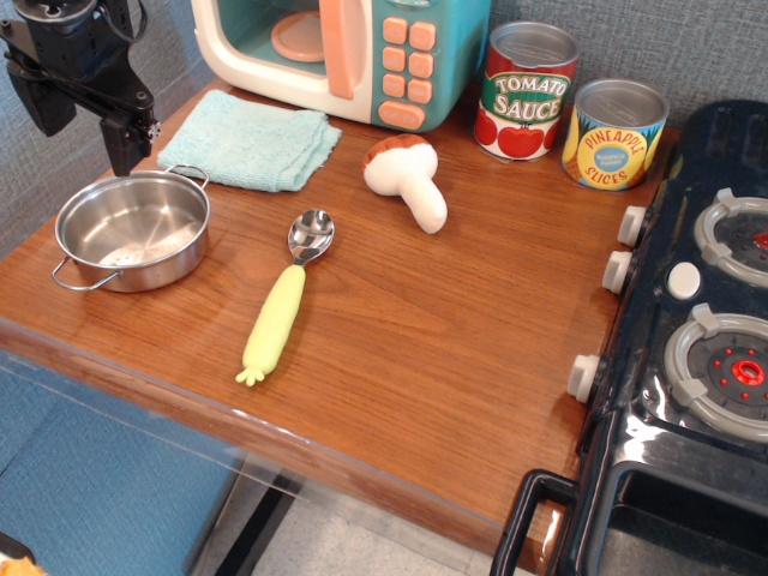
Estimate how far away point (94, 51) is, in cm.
38.7
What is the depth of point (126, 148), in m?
0.414
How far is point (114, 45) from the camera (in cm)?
40.0
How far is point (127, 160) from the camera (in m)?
0.425
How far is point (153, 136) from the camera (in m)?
0.412
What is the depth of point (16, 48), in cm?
40.2
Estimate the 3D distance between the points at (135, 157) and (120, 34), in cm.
7.5
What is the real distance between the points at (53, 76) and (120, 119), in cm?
4.0
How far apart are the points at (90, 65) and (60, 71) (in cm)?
1.6
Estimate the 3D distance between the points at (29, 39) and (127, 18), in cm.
5.7
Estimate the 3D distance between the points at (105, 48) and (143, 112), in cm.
4.1
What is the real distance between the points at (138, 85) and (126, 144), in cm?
3.5
